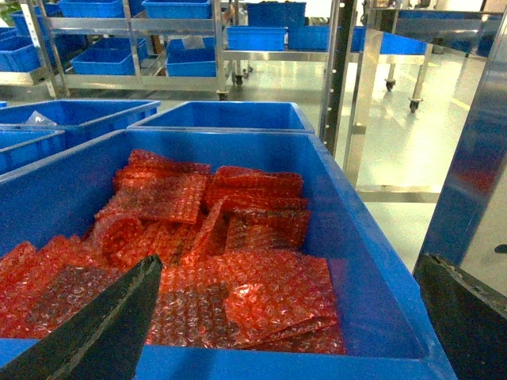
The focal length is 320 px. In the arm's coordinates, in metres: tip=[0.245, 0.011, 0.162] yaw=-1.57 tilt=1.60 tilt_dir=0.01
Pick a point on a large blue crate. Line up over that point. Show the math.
Large blue crate: pixel (356, 249)
Going straight down, the gripper lands at: (279, 367)
Offset right in the image ≈ 0.060 m
Offset up in the image ≈ 0.107 m
Image right, in the arm's axes = (cos(yaw), sin(yaw)) = (cos(-1.57), sin(-1.57)) = (0.001, -1.000)
Image up, in the arm's axes = (-sin(yaw), cos(yaw)) = (1.000, 0.001)
Move = offset right * image right + offset up * image up = 0.060 * (0.001, -1.000) + 0.107 * (1.000, 0.001) = (0.107, -0.060) m
New position = tip + move = (0.245, 0.011) + (0.107, -0.060) = (0.352, -0.049) m
Length of the move = sqrt(0.107^2 + (-0.060)^2) = 0.123 m
Lined up before moving (within 0.02 m)? 0.123 >= 0.02, so no
